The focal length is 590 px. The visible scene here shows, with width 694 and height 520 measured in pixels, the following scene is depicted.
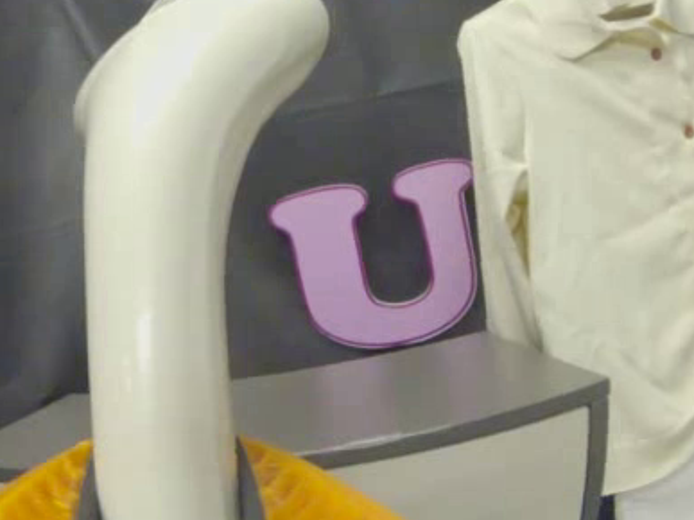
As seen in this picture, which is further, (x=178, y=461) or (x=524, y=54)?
(x=524, y=54)

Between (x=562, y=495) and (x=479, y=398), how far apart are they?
0.12 m

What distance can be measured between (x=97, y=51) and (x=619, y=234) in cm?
86.3

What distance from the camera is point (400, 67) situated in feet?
2.97

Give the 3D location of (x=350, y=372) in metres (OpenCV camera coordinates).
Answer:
(0.009, 0.139, 0.633)

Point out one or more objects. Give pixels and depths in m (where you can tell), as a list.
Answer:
- steamer [171,305]
- shirt [655,216]: 0.546 m

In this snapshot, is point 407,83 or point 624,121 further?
point 407,83

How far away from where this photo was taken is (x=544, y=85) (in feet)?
1.85

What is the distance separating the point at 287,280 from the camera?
0.93 m

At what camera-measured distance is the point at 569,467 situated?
39.3 cm

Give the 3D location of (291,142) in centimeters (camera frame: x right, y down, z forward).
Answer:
(-8.4, -21.1, 90.9)

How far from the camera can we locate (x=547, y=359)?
0.50 m

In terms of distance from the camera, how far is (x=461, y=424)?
387 millimetres

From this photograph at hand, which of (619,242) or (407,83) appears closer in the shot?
(619,242)

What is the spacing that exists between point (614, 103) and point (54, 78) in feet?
2.59

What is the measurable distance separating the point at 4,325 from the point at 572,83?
2.345ft

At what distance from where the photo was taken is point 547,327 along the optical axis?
0.54m

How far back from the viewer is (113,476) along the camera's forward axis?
11.3cm
